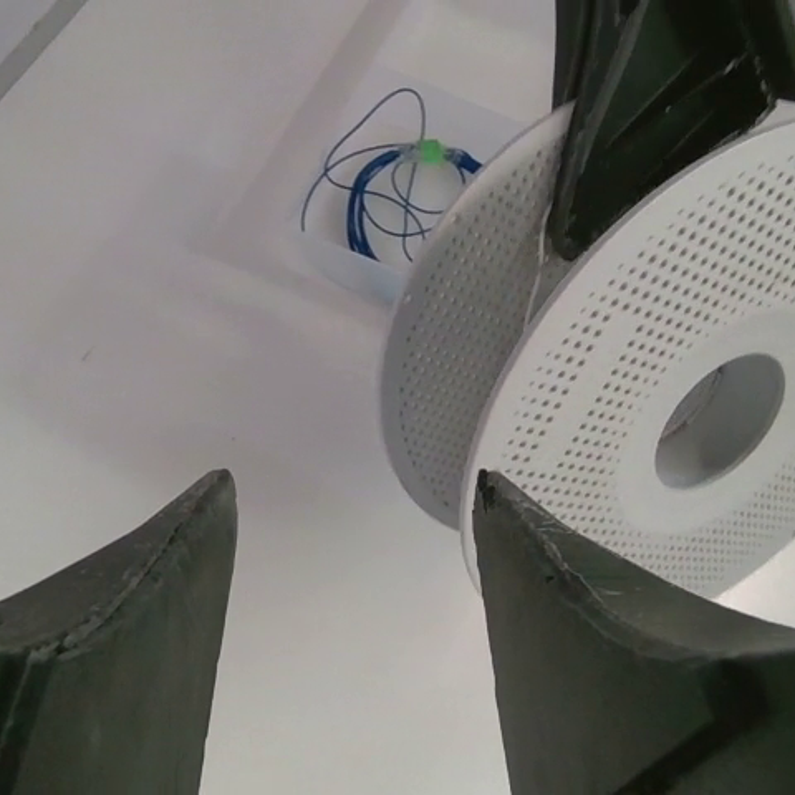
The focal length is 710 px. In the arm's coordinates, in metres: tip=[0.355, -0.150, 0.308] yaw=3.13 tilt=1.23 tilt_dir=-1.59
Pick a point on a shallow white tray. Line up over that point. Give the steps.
Shallow white tray: at (343, 267)
Spot straight below the gripper: (344, 598)
Offset right in the image: about -0.002 m
Offset up in the image: about 0.224 m
Image right, in the arm's axes = (cos(yaw), sin(yaw)) = (cos(3.13), sin(3.13)) = (-1.000, 0.012)
Image up, in the arm's axes = (-sin(yaw), cos(yaw)) = (-0.012, -1.000)
Move = offset right * image right + offset up * image up = -0.002 * (-1.000, 0.012) + 0.224 * (-0.012, -1.000) = (-0.001, -0.224) m
Goal = tip + move = (0.355, -0.150) + (-0.001, -0.224) = (0.354, -0.374) m
Distance to move = sqrt((-0.001)^2 + (-0.224)^2) = 0.224 m
Lined up already (within 0.02 m)? 0.224 >= 0.02, so no
